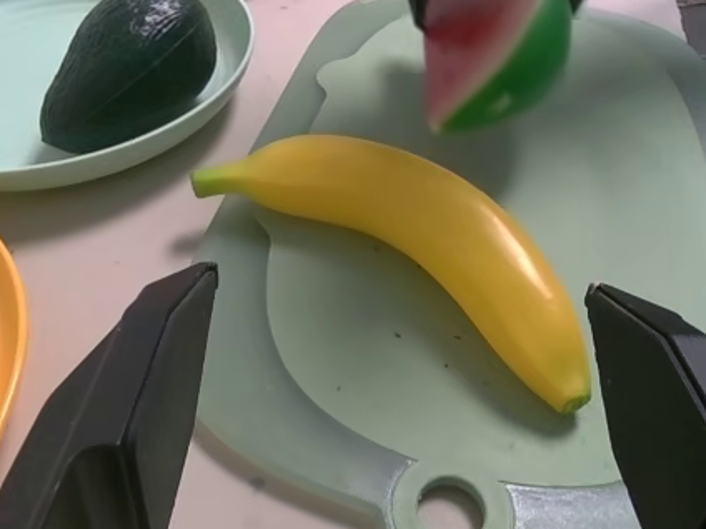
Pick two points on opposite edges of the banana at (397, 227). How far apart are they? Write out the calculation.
Real span ≈ 14.0 cm
Endpoints: (264, 148), (581, 337)
Span in pixels = √((581 − 264)² + (337 − 148)²) = 369 px
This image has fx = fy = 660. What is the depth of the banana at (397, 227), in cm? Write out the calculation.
Distance = focal length × real span / span in pixels = 660 × 14.0 / 369 = 25.0 cm
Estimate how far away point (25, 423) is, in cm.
21.6
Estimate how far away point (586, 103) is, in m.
0.336
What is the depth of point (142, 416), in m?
0.084
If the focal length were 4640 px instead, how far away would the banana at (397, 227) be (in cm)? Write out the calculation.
Distance = focal length × real span / span in pixels = 4640 × 14.0 / 369 = 176.0 cm
